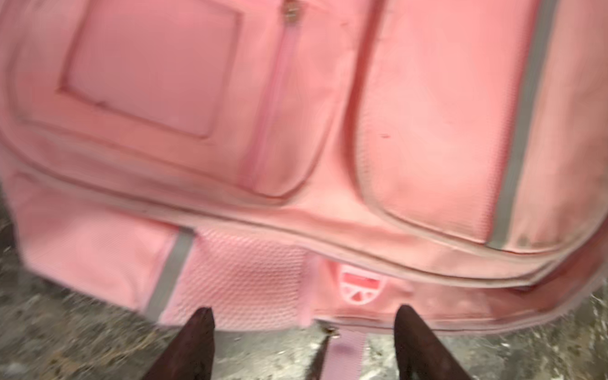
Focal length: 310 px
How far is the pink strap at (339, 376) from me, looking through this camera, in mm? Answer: 237 millimeters
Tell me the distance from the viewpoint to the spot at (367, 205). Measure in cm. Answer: 17.1 centimeters
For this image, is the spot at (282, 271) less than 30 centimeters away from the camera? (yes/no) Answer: Yes
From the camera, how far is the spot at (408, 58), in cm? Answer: 16.7 centimeters
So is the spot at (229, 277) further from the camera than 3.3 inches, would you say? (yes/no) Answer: Yes
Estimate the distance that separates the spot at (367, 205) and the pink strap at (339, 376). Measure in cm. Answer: 13.2 centimeters
